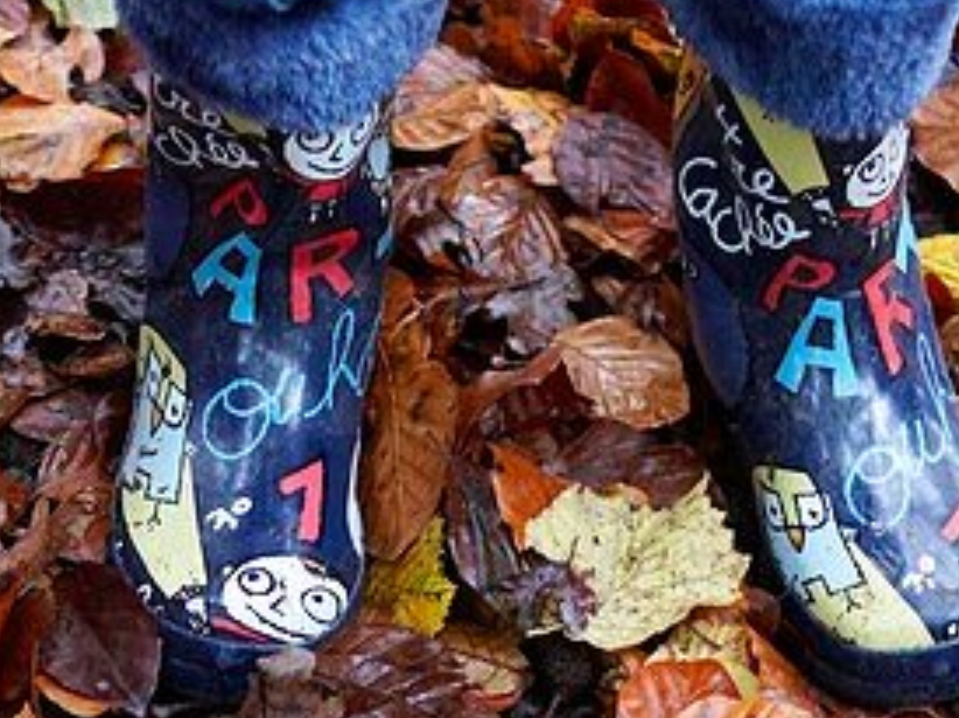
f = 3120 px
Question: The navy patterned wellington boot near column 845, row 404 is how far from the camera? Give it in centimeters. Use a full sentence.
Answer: The distance between the camera and the navy patterned wellington boot near column 845, row 404 comes out to 97.0 cm.

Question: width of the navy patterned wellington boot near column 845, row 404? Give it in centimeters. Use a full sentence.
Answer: To grasp the navy patterned wellington boot near column 845, row 404, the gripper must open about 6.8 cm.

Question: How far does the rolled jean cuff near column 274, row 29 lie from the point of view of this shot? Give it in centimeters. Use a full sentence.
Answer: The z-distance from the camera to the rolled jean cuff near column 274, row 29 is 86.7 cm.

